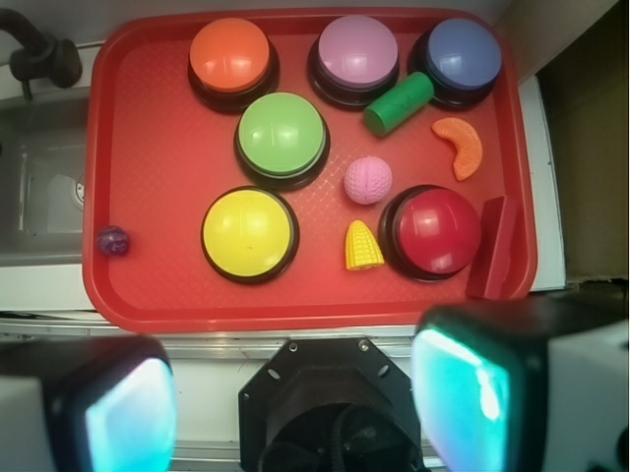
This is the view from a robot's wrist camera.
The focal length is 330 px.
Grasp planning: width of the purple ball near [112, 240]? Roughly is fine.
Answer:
Approximately 3 cm
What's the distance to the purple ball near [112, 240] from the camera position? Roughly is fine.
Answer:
Approximately 27 cm
